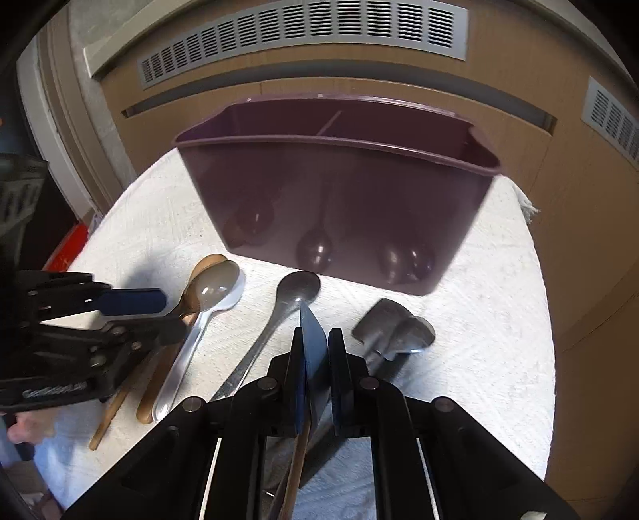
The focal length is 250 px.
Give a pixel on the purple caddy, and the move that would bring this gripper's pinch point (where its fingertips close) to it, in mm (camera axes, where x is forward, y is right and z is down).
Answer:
[340,192], offset (-15, 10, -75)

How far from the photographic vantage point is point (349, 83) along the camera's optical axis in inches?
10.26

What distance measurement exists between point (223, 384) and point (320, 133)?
185 mm

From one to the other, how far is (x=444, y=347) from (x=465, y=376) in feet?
0.085

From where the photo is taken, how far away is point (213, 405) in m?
0.072

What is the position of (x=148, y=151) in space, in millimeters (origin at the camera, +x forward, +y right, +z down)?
(470, -437, -310)

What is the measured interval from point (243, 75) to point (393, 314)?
1.322 ft

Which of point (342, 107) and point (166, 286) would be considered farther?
point (166, 286)

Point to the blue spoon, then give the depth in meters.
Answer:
(314,340), 0.106 meters

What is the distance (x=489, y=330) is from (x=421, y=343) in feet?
0.190

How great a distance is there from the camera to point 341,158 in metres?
0.098

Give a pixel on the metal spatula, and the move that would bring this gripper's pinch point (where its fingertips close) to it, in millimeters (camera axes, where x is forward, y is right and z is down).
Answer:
(380,320), offset (28, 40, -4)

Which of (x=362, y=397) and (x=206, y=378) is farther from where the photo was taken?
(x=206, y=378)

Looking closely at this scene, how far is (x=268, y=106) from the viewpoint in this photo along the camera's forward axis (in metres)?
0.155

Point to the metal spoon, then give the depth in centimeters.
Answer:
(295, 289), 16.7 centimeters

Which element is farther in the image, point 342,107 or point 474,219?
point 342,107

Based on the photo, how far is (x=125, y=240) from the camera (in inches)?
9.04

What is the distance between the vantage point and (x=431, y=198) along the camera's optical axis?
0.324 ft

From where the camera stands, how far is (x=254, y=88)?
11.79 inches

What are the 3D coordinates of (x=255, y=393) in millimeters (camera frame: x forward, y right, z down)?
(74, -21, 41)

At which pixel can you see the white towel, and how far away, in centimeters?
[499, 300], 15.7 centimeters

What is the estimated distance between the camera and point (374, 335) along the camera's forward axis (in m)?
0.151
